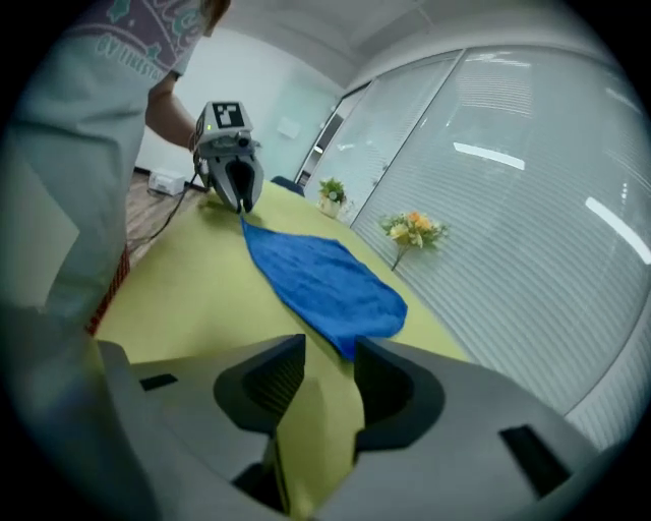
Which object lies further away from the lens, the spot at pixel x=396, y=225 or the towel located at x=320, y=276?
It would be the spot at pixel x=396, y=225.
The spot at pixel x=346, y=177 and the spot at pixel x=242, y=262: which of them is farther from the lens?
The spot at pixel x=346, y=177 is deeper.
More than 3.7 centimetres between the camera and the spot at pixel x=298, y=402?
yes
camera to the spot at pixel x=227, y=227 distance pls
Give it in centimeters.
Somewhere near 22.3 centimetres.
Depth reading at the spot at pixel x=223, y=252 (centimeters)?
Looks like 17.6 centimetres.
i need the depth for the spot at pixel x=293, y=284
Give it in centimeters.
Somewhere near 20.1 centimetres.
